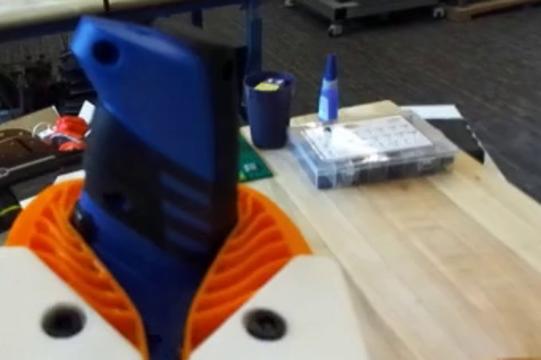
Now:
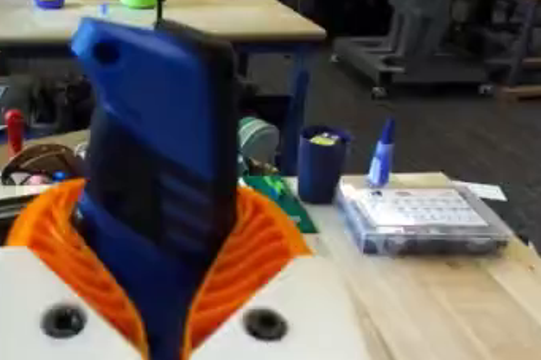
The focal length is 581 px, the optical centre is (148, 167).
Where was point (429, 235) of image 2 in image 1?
[378, 162]
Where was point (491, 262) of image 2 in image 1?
[439, 179]
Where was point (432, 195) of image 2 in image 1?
[379, 124]
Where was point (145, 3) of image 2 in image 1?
out of view
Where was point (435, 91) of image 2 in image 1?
[390, 20]
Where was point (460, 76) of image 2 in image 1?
[413, 3]
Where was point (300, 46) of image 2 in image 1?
out of view
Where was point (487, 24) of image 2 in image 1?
out of view
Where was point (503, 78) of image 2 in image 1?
out of view
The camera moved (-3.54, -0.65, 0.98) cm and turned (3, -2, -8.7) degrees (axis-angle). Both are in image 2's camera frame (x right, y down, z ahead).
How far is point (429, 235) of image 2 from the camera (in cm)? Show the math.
In image 1: (378, 162)
Lens distortion: small
Corrected for the turn = (378, 162) rotated by (-3, 2, 8.7) degrees = (398, 229)
Shift in x = 398 - 429 = -31 px
Pixels from centre = 398 - 148 = 250 px
Depth = (focal length * move right - pixels from centre * move ahead) / shift = (581 * (-3.54) - 250 * 0.98) / (-31) = (-2056.74 - 245) / (-31) = -2301.74 / (-31) = 74.2 cm
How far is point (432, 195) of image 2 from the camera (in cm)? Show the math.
In image 1: (379, 124)
Lens distortion: small
Corrected for the turn = (379, 124) rotated by (-3, 2, 8.7) degrees = (404, 191)
Shift in x = 404 - 432 = -28 px
Pixels from centre = 404 - 148 = 256 px
Depth = (focal length * move right - pixels from centre * move ahead) / shift = (581 * (-3.54) - 256 * 0.98) / (-28) = (-2056.74 - 250.88) / (-28) = -2307.62 / (-28) = 82.4 cm
